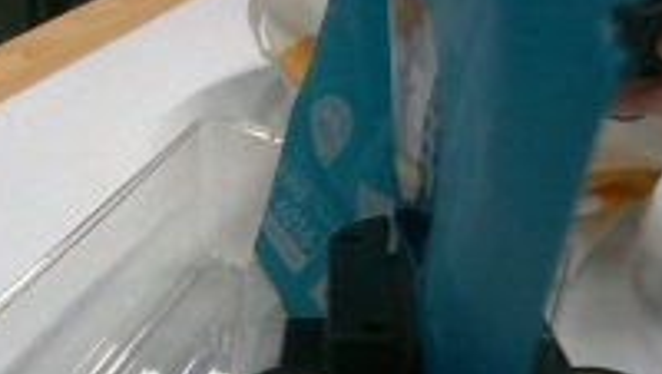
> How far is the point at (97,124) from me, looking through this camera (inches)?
Maybe 16.9 in.
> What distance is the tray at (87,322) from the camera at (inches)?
11.2 in.
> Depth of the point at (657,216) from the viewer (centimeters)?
41.8 cm or so.
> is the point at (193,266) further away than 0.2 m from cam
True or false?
true
